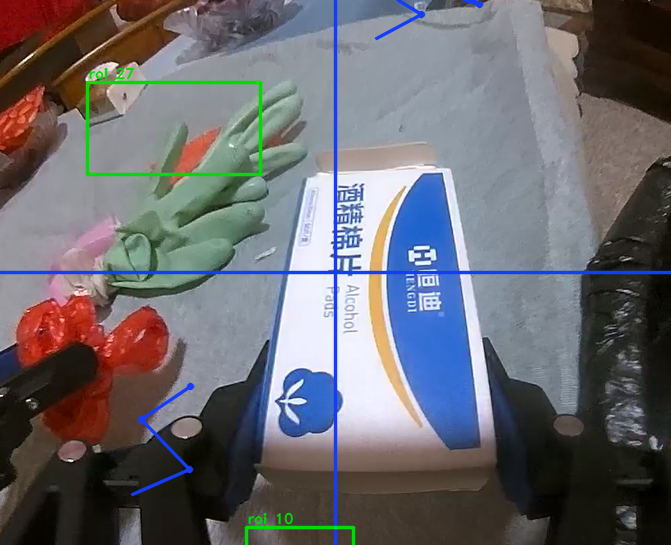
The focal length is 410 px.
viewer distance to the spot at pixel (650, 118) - 88.6 centimeters
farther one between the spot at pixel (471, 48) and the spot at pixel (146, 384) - the spot at pixel (471, 48)
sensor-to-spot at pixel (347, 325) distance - 10.5 centimeters
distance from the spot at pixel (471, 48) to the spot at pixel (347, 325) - 34.0 centimeters
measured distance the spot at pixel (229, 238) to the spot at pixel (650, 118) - 124.6 centimeters
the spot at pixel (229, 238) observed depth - 25.3 centimeters
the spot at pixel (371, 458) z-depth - 8.4 centimeters
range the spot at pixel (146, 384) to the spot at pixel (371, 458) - 18.0 centimeters
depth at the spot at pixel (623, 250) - 14.1 centimeters
